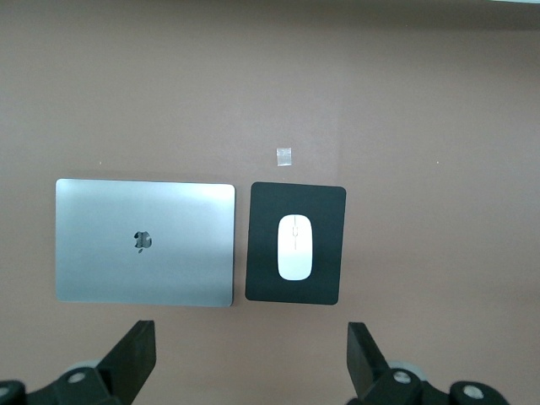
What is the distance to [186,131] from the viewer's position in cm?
54.9

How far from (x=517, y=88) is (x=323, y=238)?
0.42 m

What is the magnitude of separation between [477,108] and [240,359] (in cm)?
59.4

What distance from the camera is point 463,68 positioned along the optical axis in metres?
0.55

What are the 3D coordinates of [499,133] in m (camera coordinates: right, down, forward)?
(0.388, -0.124, 0.553)

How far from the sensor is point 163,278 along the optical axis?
55.1cm

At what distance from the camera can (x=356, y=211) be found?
0.56m

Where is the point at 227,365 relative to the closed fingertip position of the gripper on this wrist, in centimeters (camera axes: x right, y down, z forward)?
(-6.9, 21.7, 40.6)

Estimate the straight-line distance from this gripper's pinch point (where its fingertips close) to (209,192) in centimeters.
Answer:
40.1

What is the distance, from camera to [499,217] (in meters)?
0.56

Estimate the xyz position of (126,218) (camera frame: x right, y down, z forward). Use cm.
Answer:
(-24.5, 2.0, 54.4)

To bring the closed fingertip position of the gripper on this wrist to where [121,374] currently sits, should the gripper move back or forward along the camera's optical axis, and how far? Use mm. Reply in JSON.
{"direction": "back", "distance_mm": 46}

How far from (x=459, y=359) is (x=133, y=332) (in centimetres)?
62.3

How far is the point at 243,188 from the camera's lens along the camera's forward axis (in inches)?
21.84

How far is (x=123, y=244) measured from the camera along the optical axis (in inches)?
21.52

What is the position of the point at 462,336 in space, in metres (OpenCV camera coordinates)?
(0.335, 0.229, 0.571)

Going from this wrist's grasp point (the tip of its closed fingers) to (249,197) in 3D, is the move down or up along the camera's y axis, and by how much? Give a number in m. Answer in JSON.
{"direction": "up", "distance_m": 0.076}

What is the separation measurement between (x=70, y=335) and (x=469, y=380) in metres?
0.71

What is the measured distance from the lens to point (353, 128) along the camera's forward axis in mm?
551

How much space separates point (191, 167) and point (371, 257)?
1.127 ft

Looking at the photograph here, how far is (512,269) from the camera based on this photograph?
56.6 cm

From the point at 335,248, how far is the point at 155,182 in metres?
0.32
